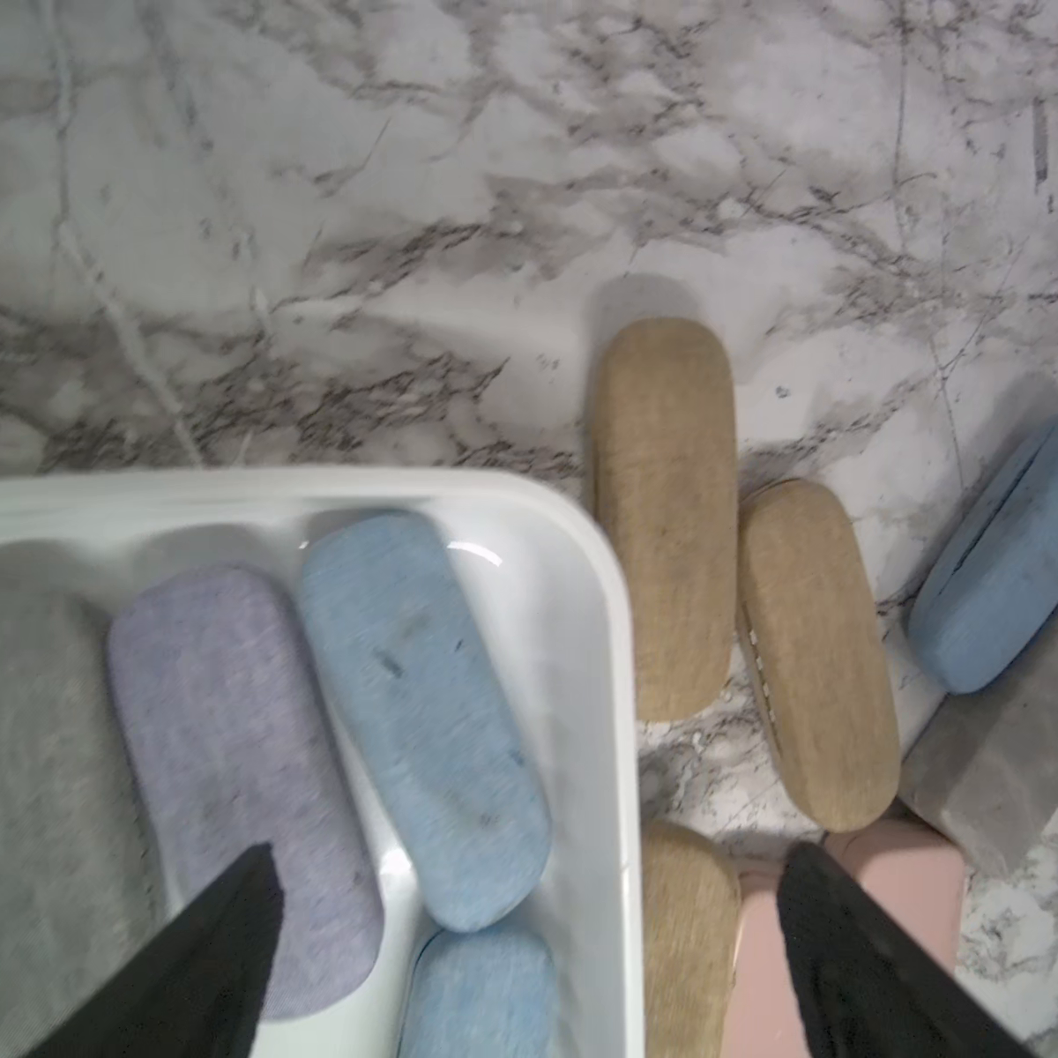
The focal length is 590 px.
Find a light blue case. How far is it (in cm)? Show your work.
Position in the image: (391, 626)
Endpoints: (348, 527), (504, 915)
Size in the image = sqrt((504 - 348)^2 + (915 - 527)^2) = 418 px
Physical size: about 15.3 cm
Depth = focal length * physical size / size in the image = 590 * 15.3 / 418 = 21.6 cm
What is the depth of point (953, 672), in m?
0.29
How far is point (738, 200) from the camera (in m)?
0.27
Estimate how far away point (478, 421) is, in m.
0.25
